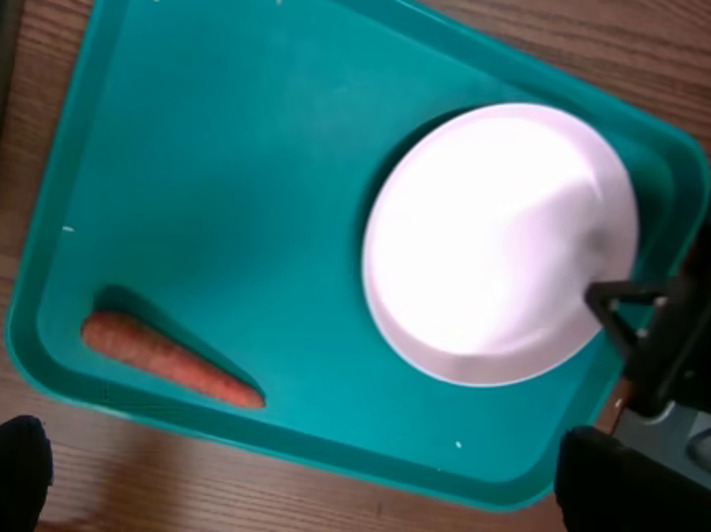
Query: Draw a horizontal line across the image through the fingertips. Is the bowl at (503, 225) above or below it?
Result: Above.
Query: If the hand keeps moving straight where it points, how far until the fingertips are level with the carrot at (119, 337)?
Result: 196 millimetres.
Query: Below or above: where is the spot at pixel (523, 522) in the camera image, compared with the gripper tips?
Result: Below.
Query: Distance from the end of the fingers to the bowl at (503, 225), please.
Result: 300 millimetres.
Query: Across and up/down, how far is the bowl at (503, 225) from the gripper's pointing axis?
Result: 133 millimetres to the right, then 66 millimetres down.
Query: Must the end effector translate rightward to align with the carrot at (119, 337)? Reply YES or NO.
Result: NO.
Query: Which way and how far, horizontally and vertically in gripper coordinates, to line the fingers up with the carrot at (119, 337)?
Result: 112 millimetres to the left, then 112 millimetres down.
